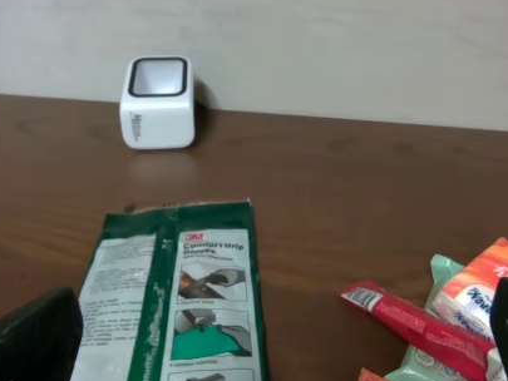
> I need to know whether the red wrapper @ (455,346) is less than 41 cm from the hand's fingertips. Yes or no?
yes
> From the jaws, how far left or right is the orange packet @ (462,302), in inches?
right by 4.5 in
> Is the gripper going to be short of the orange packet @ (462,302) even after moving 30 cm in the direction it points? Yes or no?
no
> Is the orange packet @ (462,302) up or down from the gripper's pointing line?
down
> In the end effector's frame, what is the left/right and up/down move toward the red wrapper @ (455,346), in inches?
right by 4.2 in / down by 5.0 in
